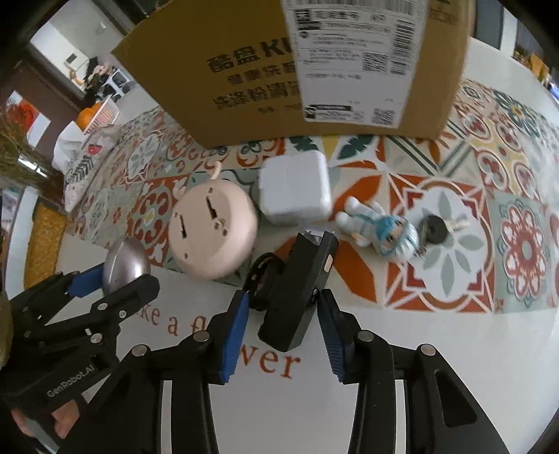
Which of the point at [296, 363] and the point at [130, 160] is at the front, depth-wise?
The point at [296, 363].
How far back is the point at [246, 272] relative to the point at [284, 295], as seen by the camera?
Roughly 3.5 centimetres.
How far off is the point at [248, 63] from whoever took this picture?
Roughly 10.0 centimetres.
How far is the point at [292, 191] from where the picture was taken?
Roughly 12.8 centimetres.
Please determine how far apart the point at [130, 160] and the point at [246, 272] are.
Roughly 30.2 centimetres.
